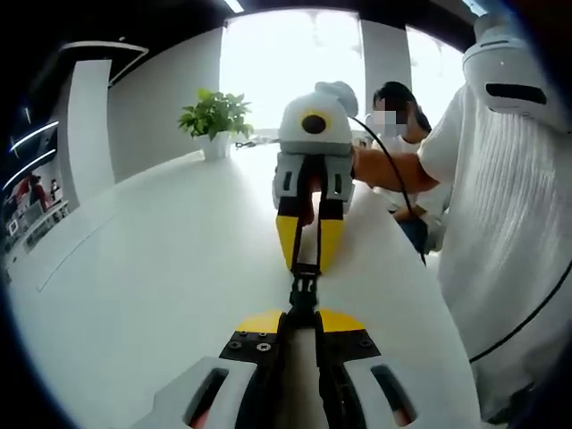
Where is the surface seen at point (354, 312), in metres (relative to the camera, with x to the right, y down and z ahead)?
(0.044, 0.064, 0.124)

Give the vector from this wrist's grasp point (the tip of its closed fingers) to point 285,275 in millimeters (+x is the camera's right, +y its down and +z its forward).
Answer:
(-5, -6, 36)

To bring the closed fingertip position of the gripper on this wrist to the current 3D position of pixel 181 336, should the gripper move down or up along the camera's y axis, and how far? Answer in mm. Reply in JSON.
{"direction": "down", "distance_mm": 29}

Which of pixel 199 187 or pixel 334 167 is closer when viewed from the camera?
pixel 334 167

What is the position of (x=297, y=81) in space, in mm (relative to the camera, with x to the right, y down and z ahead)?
(31, -1658, 1753)

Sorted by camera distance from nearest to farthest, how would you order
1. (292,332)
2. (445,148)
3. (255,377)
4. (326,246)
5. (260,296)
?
(255,377) < (292,332) < (260,296) < (326,246) < (445,148)

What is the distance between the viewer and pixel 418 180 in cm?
33.5

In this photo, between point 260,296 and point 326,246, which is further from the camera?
point 326,246

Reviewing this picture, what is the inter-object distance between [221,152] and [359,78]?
2.032 meters

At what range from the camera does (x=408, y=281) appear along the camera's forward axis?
144 millimetres

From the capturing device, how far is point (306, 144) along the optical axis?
6.99 inches

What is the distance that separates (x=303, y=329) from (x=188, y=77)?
285.3 cm

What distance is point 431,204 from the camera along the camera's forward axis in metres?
0.675

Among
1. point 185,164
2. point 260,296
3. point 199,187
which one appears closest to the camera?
point 260,296

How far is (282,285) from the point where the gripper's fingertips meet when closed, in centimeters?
2.7

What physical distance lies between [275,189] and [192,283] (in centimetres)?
12.0

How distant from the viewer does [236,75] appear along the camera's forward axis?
169.8 centimetres

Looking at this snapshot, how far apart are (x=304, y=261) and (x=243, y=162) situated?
56.1 centimetres

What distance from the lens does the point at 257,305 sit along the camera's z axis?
0.432ft

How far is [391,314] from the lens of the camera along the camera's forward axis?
0.118 metres

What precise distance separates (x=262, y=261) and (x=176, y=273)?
0.289ft

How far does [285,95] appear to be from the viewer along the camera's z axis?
1846 mm

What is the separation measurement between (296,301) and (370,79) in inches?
100.80

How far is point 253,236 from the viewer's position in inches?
8.45

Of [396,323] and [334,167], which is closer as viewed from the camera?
[396,323]

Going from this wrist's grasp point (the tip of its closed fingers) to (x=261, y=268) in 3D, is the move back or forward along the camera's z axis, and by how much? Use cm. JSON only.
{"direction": "forward", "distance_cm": 4.4}

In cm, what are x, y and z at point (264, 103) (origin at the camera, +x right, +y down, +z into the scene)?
(-35.9, -143.1, 189.5)
